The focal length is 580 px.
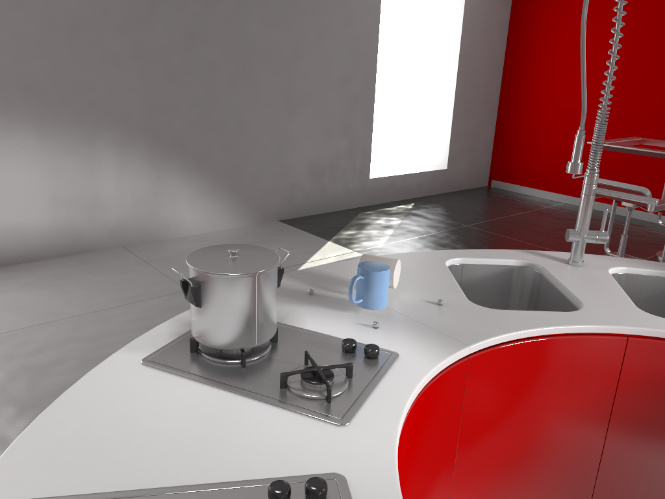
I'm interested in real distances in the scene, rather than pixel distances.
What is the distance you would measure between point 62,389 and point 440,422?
2.01m

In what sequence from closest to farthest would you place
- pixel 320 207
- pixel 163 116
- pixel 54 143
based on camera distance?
pixel 54 143
pixel 163 116
pixel 320 207

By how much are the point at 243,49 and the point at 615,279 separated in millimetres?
3808

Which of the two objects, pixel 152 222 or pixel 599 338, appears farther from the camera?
pixel 152 222

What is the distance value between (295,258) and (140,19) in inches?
82.7

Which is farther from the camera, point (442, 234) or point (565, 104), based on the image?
point (565, 104)

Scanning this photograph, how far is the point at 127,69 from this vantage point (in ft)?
13.9

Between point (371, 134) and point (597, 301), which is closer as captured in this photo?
point (597, 301)

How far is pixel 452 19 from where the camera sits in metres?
6.57

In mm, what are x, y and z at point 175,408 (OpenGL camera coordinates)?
(-277, -280, -1014)

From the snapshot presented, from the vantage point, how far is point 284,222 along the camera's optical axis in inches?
216

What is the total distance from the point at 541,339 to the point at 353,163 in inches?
185

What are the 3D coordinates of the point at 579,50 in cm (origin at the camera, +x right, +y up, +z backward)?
(276, 222, -643)

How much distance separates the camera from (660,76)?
5853 millimetres

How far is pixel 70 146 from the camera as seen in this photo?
163 inches

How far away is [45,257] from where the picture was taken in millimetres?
4219

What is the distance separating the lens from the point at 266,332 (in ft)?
3.84

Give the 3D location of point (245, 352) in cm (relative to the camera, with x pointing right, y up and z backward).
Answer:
(-18, -21, -119)

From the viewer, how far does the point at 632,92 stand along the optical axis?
19.9 ft

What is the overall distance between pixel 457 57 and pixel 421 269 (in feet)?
17.9

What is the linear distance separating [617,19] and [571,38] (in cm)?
546

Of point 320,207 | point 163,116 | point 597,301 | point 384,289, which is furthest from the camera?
point 320,207

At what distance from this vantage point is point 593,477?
157 centimetres
